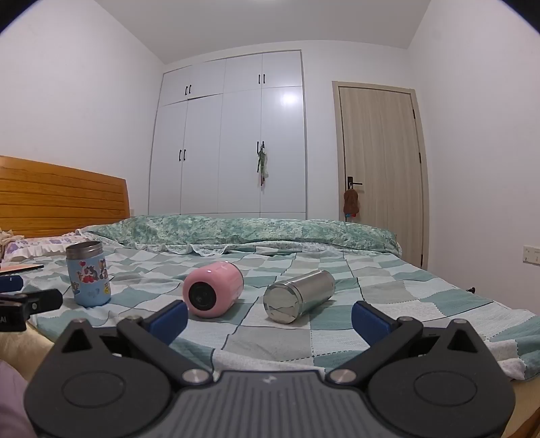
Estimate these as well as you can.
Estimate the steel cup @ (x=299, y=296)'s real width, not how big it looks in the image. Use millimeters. Looks like 57 millimeters.
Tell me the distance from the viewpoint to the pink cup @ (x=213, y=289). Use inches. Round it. About 14 inches.
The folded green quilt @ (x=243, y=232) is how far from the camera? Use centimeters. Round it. Close to 120 centimeters.
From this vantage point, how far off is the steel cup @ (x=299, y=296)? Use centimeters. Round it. About 35 centimeters.
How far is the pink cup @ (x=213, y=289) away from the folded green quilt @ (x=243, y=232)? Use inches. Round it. I get 34 inches.
